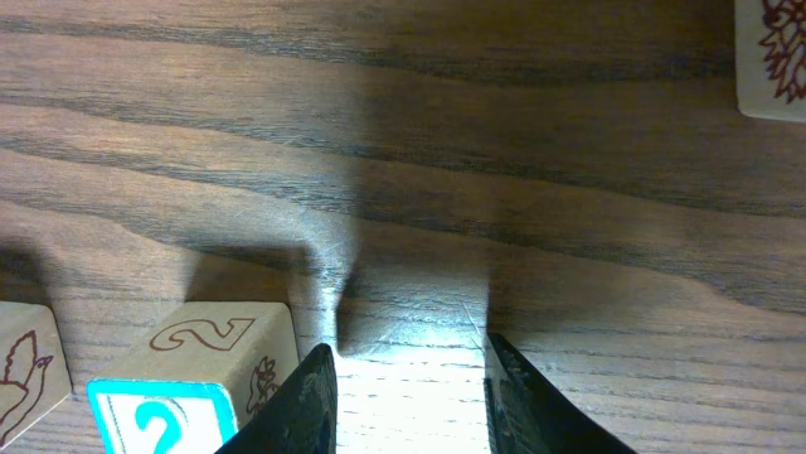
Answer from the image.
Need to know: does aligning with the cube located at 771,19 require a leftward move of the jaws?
No.

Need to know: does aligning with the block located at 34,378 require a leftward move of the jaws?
Yes.

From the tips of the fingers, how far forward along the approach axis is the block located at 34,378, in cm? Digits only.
0.7

